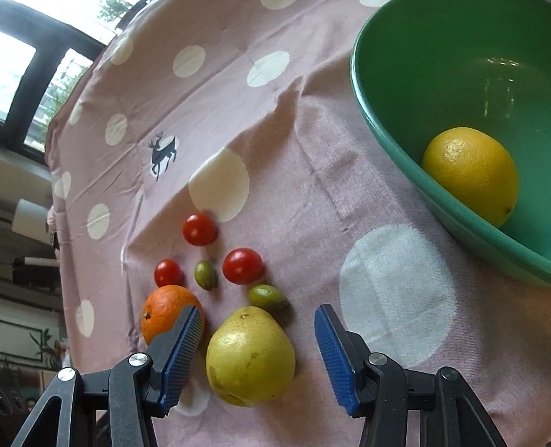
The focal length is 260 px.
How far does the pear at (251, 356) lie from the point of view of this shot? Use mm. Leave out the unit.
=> 117
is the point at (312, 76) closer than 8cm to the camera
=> no
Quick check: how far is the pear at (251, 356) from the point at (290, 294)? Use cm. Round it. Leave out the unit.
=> 6
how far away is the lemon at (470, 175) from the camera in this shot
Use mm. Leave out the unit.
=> 88
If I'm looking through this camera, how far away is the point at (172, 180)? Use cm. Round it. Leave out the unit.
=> 30
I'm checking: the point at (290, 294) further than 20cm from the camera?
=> no
